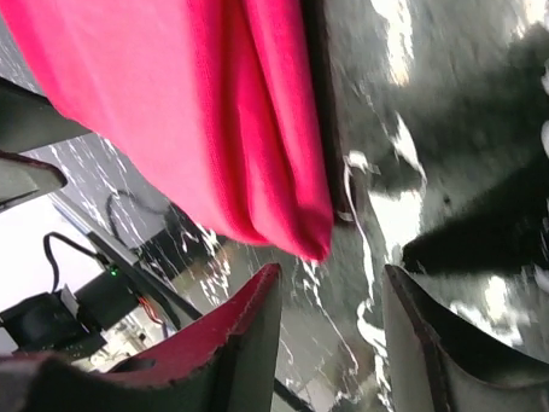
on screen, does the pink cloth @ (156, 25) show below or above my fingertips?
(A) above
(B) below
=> (A)
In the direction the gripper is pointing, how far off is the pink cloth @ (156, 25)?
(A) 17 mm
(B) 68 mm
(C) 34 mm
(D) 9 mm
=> (C)
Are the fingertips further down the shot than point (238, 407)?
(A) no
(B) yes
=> (A)
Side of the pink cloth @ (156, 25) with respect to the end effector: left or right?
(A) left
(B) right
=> (A)
